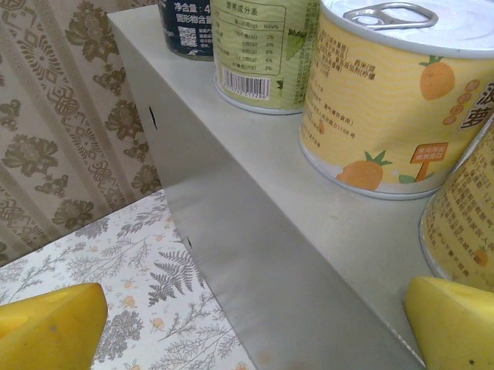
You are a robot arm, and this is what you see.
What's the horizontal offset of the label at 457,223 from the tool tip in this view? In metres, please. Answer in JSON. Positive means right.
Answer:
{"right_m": 0.062}
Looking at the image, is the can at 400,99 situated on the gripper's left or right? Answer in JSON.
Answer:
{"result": "right"}
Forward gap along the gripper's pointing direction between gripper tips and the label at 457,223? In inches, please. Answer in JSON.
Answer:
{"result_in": 0.3}
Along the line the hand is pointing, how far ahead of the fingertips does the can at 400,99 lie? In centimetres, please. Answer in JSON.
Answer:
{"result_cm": 2.7}
